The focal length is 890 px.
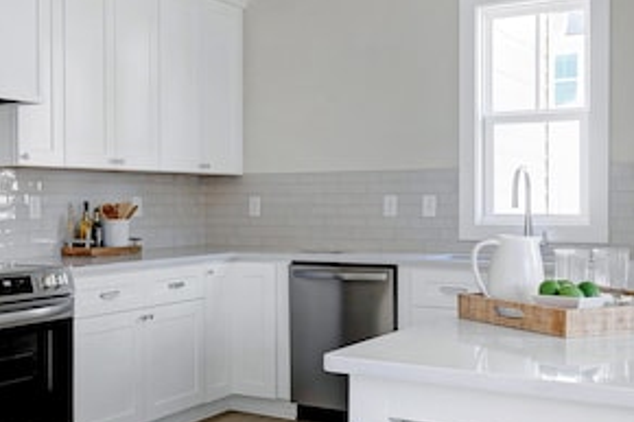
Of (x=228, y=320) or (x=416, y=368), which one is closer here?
(x=416, y=368)

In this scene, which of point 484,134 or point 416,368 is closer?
point 416,368

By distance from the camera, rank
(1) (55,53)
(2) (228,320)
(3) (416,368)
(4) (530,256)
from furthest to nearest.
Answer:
(2) (228,320), (1) (55,53), (4) (530,256), (3) (416,368)

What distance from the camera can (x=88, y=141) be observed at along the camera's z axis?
4.26 metres

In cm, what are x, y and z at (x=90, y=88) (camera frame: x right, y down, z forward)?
(-111, -60, 427)

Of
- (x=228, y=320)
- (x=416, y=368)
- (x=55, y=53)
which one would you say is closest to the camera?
(x=416, y=368)

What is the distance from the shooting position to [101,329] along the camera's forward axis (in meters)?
3.86

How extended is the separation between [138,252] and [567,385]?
3478mm

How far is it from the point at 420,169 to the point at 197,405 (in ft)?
5.78

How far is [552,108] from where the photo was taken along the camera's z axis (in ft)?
15.5

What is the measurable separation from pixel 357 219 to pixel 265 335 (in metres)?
0.92

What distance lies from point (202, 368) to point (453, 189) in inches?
65.1

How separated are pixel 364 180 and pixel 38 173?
1846 mm

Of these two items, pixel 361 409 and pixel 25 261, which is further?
pixel 25 261

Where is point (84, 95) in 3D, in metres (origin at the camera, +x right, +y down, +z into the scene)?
(-1.14, -0.57, 4.23)

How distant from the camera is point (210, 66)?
17.1 feet

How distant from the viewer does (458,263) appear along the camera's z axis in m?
4.35

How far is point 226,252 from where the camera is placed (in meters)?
5.03

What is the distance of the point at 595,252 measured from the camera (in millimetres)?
2562

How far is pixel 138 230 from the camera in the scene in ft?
16.7

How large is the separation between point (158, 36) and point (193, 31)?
13.8 inches

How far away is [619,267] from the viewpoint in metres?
2.52

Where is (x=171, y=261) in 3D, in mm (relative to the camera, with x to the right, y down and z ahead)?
(-716, 247, 4298)
